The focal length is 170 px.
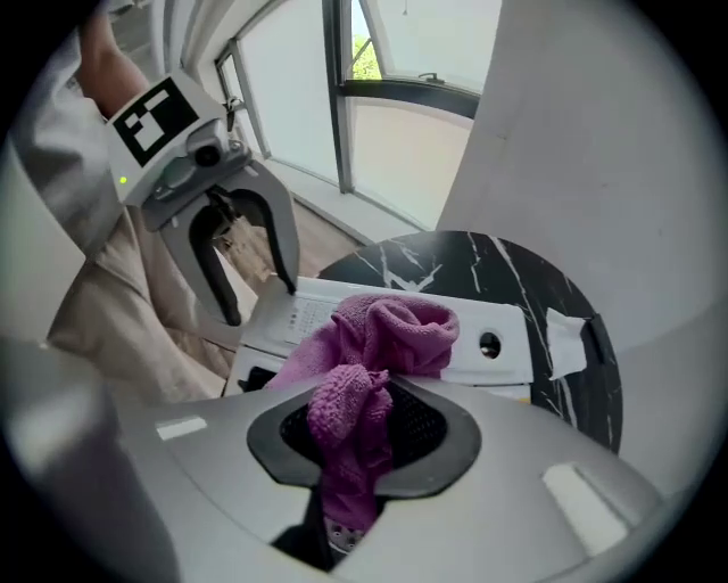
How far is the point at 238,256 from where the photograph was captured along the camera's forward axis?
3.962 feet

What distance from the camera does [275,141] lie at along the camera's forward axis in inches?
63.56

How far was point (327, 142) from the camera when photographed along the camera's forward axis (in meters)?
1.164

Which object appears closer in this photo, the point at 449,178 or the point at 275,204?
the point at 275,204

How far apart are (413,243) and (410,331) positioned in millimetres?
221

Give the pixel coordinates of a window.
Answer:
(410, 70)

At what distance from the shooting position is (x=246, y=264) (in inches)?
45.87

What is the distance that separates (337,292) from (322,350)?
5.2cm

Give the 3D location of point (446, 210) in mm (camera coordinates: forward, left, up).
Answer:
(609, -324, 302)

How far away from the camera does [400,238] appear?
0.294m

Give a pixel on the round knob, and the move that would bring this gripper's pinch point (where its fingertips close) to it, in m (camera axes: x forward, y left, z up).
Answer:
[490,342], offset (0.018, -0.115, 0.005)

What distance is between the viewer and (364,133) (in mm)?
921

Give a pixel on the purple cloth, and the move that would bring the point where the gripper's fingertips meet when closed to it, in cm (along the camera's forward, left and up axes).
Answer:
[393, 330], offset (-0.2, -2.5, 2.5)

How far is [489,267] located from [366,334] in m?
0.276

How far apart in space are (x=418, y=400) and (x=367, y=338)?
4.7cm

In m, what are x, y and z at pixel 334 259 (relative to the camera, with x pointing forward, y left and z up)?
(1.174, 0.205, 0.192)

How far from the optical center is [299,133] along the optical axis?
1.277 metres

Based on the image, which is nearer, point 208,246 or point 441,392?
point 441,392

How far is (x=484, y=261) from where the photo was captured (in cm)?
26.9

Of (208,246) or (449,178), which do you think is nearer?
(208,246)
